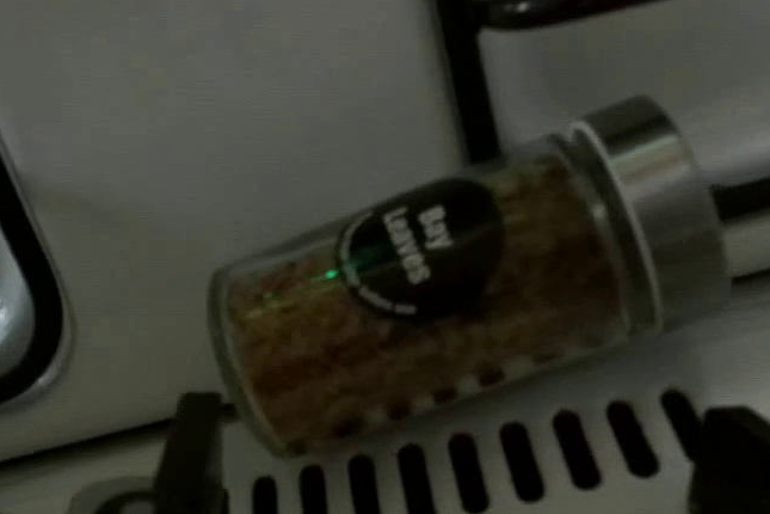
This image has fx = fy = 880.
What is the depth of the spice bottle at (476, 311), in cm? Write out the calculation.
Actual size ≈ 4.1 cm
Endpoints: (425, 186), (505, 381)
Size in the image = √((505 - 425)² + (381 - 186)²) = 211 px
Distance from the camera = focal length · actual size / size in the image = 880 · 4.1 / 211 = 17.1 cm
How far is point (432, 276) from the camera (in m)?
0.159
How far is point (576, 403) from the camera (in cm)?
18.6
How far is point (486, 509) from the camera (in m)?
0.173
